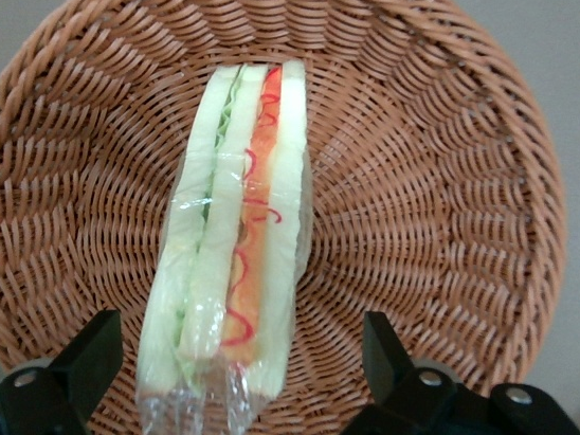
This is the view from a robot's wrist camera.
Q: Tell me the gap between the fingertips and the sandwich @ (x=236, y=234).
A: It's 4.2 cm.
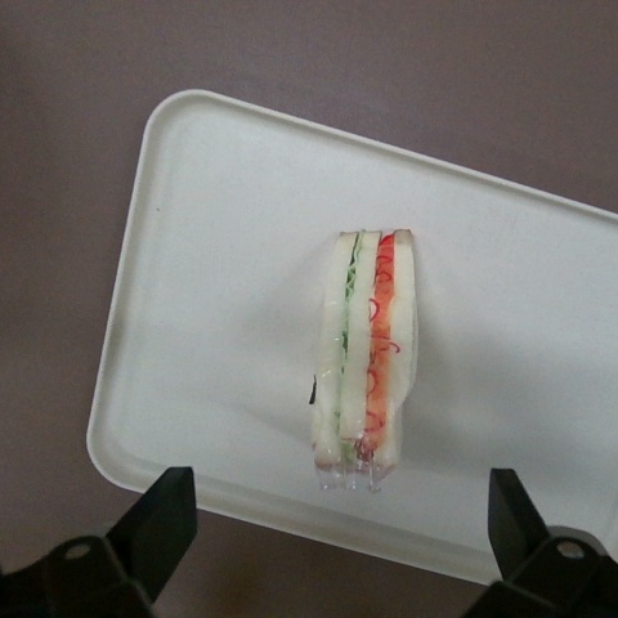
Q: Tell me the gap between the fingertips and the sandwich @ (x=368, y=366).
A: It's 9.5 cm.
